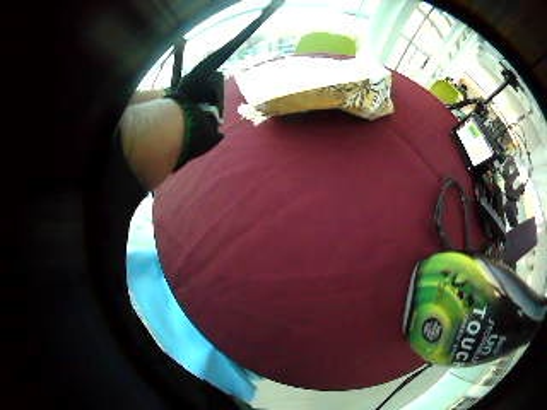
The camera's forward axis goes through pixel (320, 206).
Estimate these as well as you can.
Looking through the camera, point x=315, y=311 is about 4.1 inches away.
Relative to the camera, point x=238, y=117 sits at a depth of 6.0 inches.
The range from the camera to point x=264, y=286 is 4.2 inches.
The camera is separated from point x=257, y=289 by 4.1 inches.
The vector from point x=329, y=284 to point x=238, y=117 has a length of 9.5 inches.
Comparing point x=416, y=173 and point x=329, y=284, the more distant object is point x=416, y=173.
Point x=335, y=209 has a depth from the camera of 5.2 inches.
